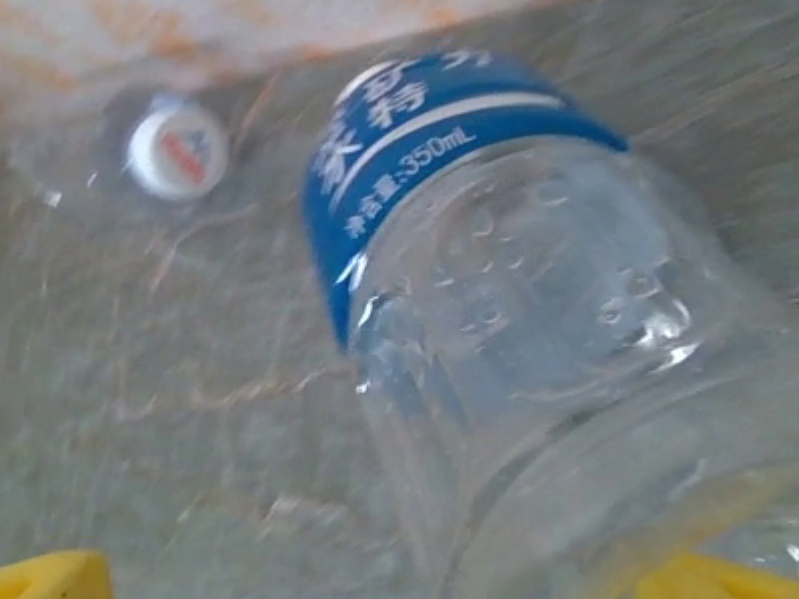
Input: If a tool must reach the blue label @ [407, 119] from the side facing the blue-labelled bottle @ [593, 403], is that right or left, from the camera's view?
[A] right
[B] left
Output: A
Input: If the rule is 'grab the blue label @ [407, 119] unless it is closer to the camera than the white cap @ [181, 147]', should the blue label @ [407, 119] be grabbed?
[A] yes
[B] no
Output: B
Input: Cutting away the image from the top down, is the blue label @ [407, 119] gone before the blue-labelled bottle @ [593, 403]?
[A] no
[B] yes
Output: B
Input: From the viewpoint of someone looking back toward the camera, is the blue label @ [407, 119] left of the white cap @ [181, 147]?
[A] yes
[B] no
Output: A
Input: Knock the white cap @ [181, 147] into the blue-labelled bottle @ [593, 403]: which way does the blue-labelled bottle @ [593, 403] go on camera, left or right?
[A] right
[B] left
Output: A
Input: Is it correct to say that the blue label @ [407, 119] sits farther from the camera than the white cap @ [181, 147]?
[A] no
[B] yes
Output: A
